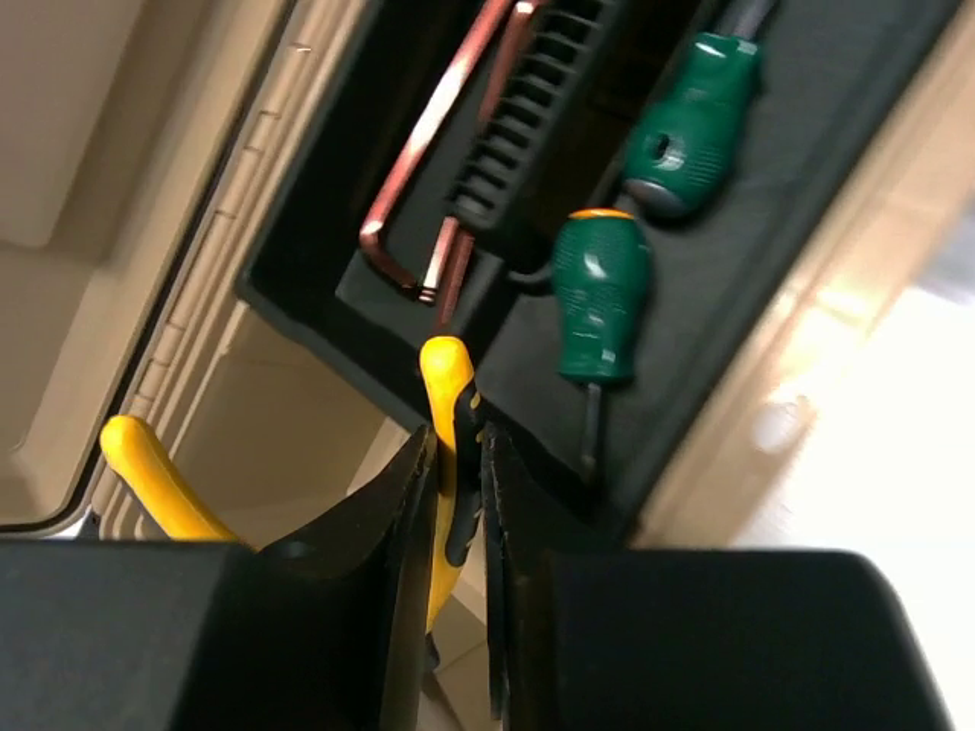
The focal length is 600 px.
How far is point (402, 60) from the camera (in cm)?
25.9
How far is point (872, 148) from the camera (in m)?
0.154
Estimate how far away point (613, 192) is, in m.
0.219
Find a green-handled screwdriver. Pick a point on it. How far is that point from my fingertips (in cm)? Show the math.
Where the fingertips would meet: at (462, 441), depth ≈ 14.9 cm
Green-handled screwdriver: at (600, 259), depth ≈ 20.1 cm
Ahead = object depth − fingertip depth = 20.1 − 14.9 = 5.2 cm
Right of the fingertips ≈ 4.4 cm
Down from the fingertips ≈ -5.5 cm
Total distance = √(ahead² + right² + down²) = √(5.2² + 4.4² + (-5.5)²) = 8.8 cm
